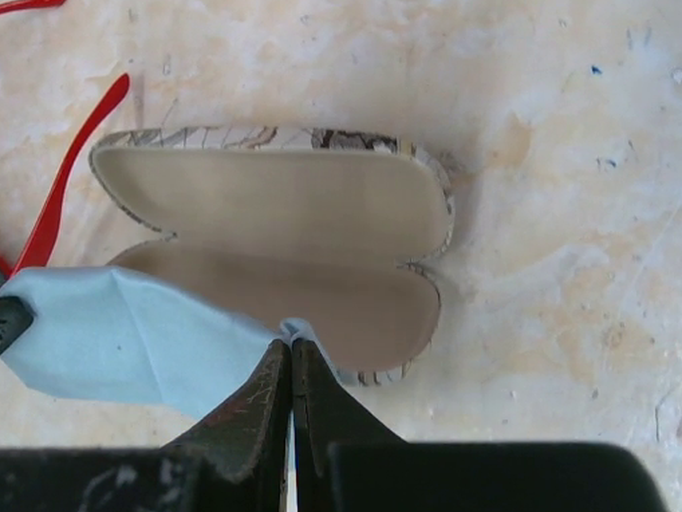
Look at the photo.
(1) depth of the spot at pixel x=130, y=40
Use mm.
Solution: The depth is 277mm.
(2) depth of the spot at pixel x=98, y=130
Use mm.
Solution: The depth is 285mm.
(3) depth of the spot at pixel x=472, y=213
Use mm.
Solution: The depth is 213mm.
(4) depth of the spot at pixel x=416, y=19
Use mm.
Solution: The depth is 223mm.
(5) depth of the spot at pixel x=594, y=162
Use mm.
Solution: The depth is 198mm.
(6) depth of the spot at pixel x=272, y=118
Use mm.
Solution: The depth is 246mm.
